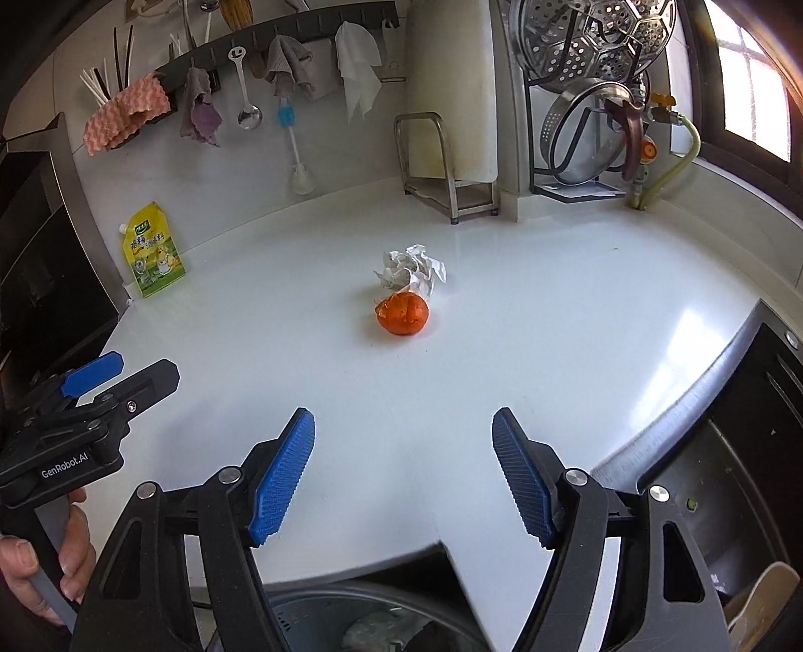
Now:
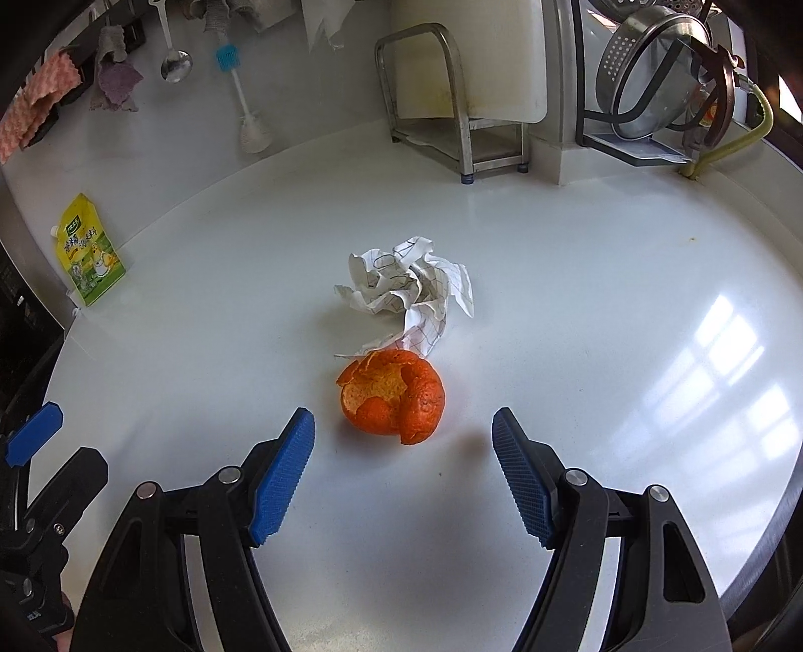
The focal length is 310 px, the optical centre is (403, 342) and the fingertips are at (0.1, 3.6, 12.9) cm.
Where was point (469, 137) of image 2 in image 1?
[454, 192]
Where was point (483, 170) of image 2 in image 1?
[465, 214]
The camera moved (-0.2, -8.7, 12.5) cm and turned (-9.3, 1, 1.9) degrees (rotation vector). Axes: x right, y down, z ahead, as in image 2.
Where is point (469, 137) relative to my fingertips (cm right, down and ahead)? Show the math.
Same point in image 1: (454, 192)
Lens distortion: too large to triangulate
Estimated depth ≈ 22.9 cm
Right of the camera ≈ 5.9 cm
Down from the camera ≈ -18.4 cm
From the fingertips = (right, down, depth) - fingertips = (5.9, -18.4, 22.9) - (0.1, 3.6, 12.9) = (5.8, -22.0, 10.0) cm
If I closed now, would that point be between the fingertips? no
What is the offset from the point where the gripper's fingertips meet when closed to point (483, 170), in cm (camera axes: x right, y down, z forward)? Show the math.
Same point in image 1: (465, 214)
Lens distortion: too large to triangulate
Estimated depth ≈ 25.8 cm
Right of the camera ≈ 7.7 cm
Down from the camera ≈ -16.6 cm
From the fingertips = (right, down, depth) - fingertips = (7.7, -16.6, 25.8) - (0.1, 3.6, 12.9) = (7.6, -20.2, 12.9) cm
If I closed now, would that point be between the fingertips? no
